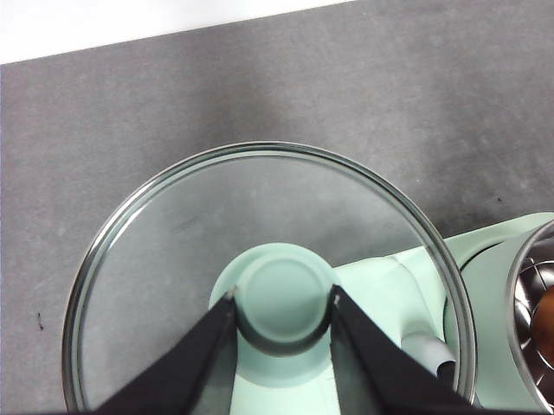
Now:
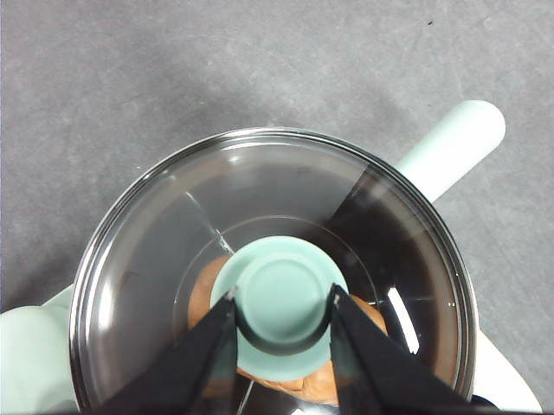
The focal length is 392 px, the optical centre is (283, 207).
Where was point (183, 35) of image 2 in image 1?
[470, 91]
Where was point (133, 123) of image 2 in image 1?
[420, 146]
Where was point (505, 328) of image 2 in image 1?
out of view
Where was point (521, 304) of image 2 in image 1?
out of view
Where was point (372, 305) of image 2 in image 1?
out of view
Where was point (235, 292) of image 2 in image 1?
moved
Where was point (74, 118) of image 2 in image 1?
[377, 126]
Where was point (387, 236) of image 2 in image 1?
out of view
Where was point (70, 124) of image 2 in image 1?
[373, 129]
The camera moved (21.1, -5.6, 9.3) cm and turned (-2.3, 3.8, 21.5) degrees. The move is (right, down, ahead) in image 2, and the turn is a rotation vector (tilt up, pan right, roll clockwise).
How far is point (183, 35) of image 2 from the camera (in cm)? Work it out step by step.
In image 1: (470, 91)
Lens distortion: small
With the camera's turn undone = (470, 91) rotated by (2.3, -3.8, -21.5) degrees = (385, 22)
Shift in x = 385 - 183 = 202 px
Pixels from centre = 385 - 283 = 102 px
Depth = (focal length × move right - pixels from centre × move ahead) / shift = (392 × 21.1 - 102 × 9.3) / 202 = (8271.2 - 948.6) / 202 = 7322.6 / 202 = 36.3 cm
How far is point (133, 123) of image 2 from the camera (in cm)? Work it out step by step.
In image 1: (420, 146)
Lens distortion: small
With the camera's turn undone = (420, 146) rotated by (2.3, -3.8, -21.5) degrees = (359, 90)
Shift in x = 359 - 133 = 226 px
Pixels from centre = 359 - 283 = 76 px
Depth = (focal length × move right - pixels from centre × move ahead) / shift = (392 × 21.1 - 76 × 9.3) / 226 = (8271.2 - 706.8) / 226 = 7564.4 / 226 = 33.5 cm
